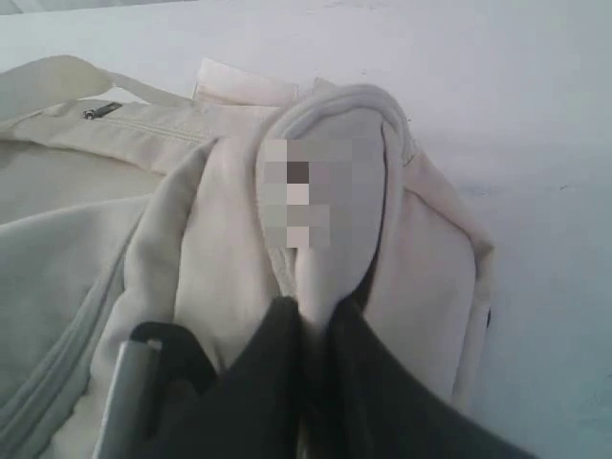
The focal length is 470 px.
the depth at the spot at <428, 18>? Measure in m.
0.444m
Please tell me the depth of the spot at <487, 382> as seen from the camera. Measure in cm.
25.9cm
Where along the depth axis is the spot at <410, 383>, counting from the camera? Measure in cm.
7.8cm
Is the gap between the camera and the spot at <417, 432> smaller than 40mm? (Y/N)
N
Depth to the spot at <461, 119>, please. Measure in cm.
36.7cm
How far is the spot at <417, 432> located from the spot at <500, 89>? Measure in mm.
362mm
